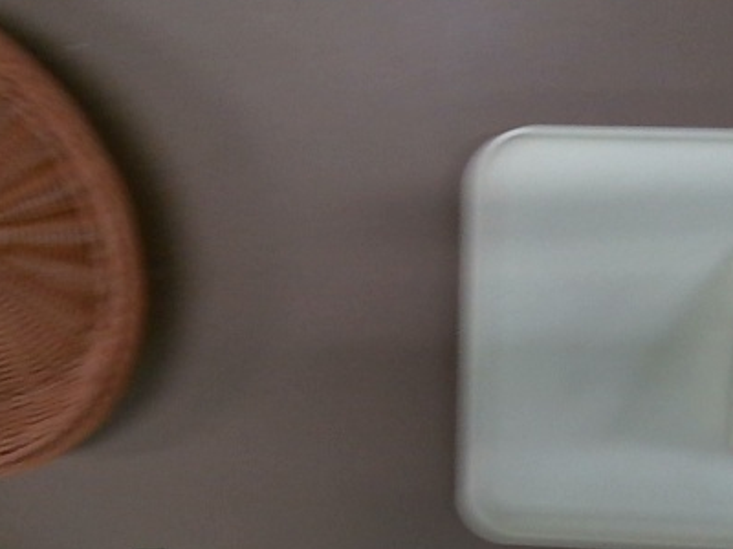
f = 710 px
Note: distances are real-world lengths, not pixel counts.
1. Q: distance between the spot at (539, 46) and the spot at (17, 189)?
31.9 centimetres
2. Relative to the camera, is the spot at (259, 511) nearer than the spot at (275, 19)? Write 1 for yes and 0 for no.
0
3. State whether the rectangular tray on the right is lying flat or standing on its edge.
Lying flat
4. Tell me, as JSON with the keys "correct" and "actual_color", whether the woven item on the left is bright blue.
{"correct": false, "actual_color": "reddish-brown"}
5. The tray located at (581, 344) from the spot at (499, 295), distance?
5.9 centimetres
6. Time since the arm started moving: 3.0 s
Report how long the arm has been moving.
The arm has been moving for 3.0 s.
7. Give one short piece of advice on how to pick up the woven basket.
Grip it gently by its rim so the woven material isn't crushed.
